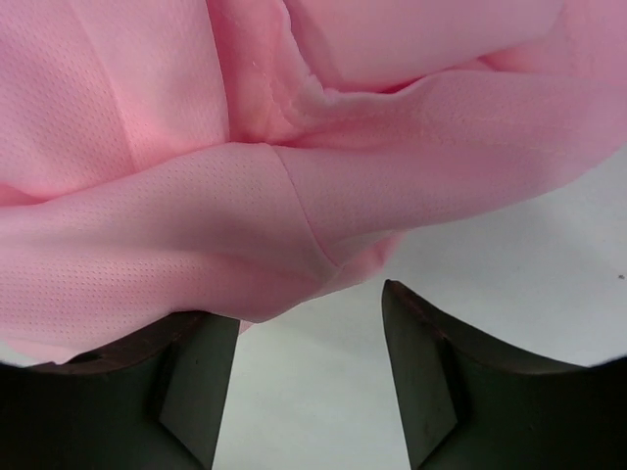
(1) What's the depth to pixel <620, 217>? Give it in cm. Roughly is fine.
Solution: 16cm.
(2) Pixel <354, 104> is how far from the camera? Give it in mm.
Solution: 94mm.
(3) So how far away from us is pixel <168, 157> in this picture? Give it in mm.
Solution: 100mm.
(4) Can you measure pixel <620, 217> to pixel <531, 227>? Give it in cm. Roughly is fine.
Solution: 4cm.
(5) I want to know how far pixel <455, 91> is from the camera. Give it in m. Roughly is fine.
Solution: 0.10m.
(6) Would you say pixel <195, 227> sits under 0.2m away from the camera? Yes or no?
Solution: Yes.
